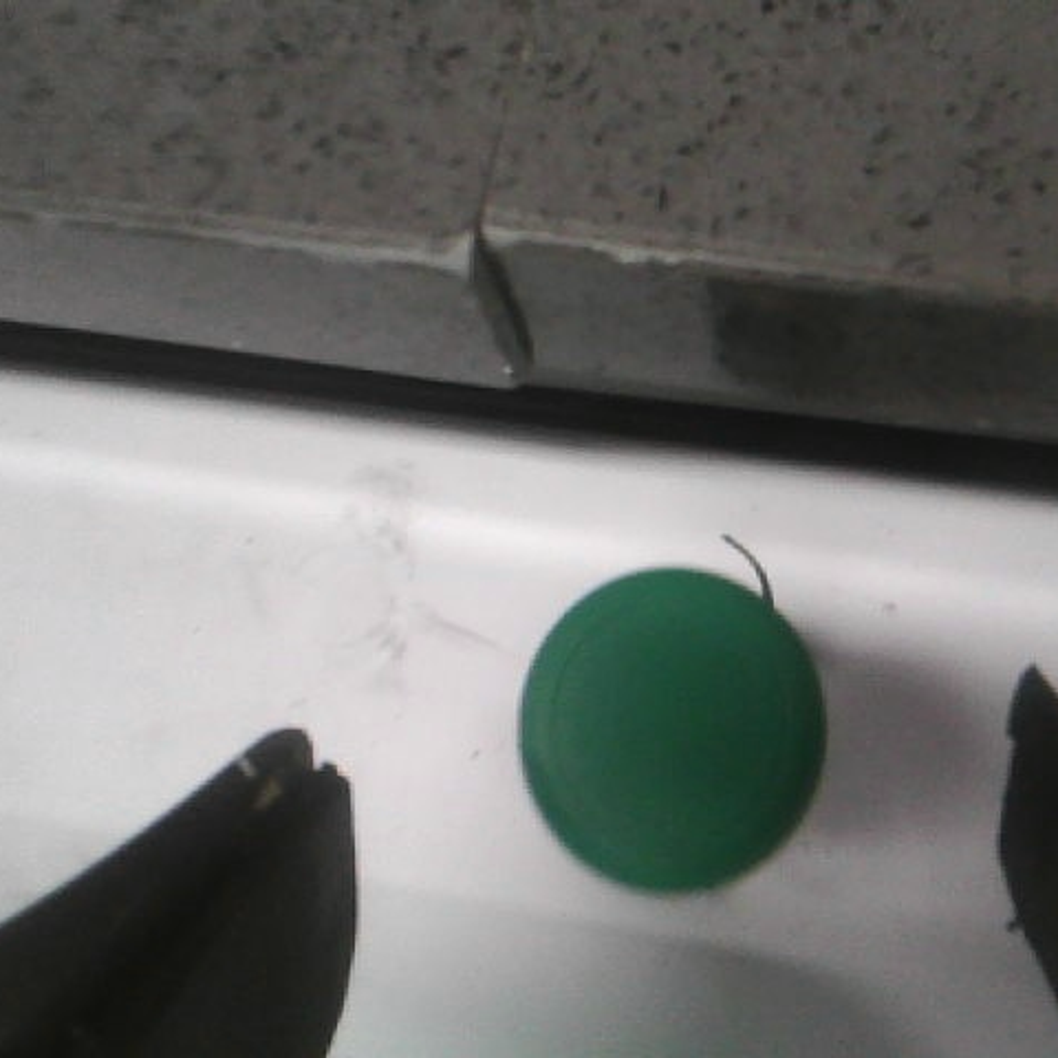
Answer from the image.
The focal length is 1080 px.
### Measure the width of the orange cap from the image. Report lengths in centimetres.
I can't tell, because I don't see any orange cap.

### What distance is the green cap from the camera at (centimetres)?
13.4 centimetres

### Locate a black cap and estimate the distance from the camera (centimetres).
No black cap in view, so I can't say.

